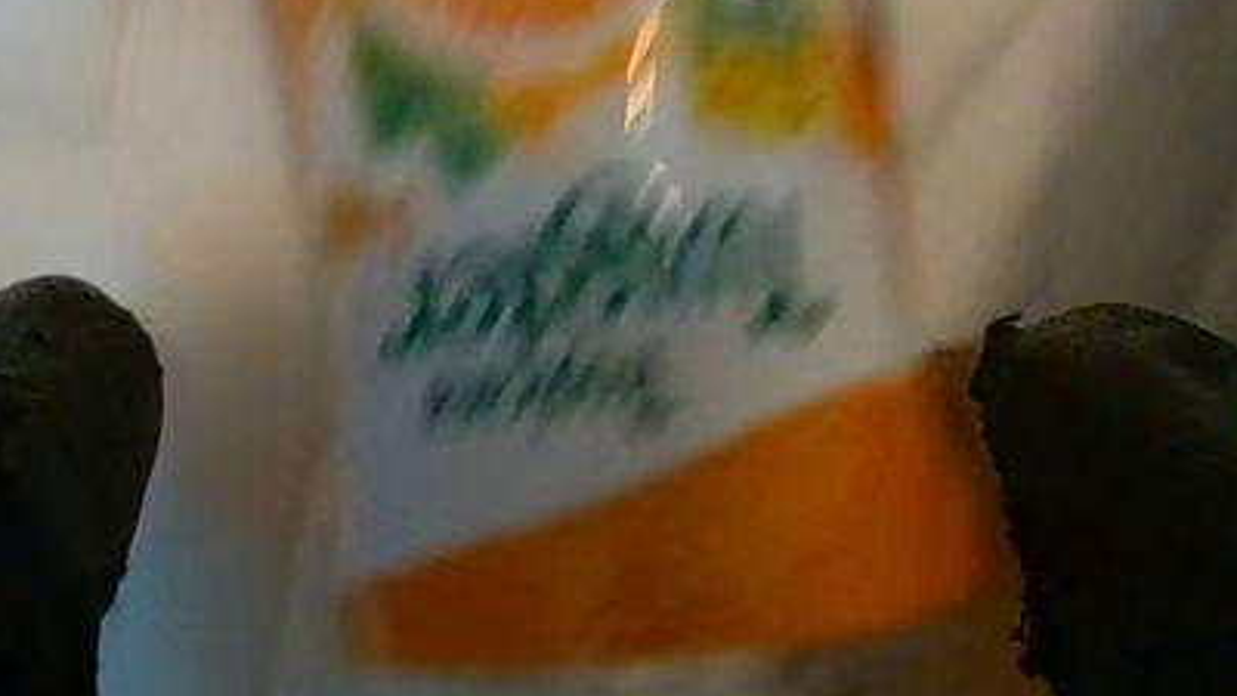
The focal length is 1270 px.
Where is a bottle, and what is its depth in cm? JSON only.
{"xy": [666, 484], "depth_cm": 8.4}
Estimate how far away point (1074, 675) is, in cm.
8.4
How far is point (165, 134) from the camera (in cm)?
13.2
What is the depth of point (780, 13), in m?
0.088
